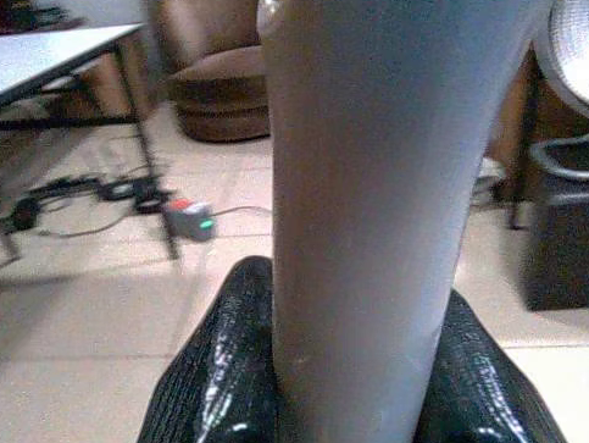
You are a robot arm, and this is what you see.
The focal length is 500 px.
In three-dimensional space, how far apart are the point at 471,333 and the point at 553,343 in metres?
Roughly 1.067 m
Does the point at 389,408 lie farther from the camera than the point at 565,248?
No
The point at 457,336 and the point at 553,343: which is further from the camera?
The point at 553,343
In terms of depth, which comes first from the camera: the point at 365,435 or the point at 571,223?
The point at 365,435
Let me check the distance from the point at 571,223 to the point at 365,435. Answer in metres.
Roughly 1.061 m
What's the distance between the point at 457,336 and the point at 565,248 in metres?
Roughly 1.074 m
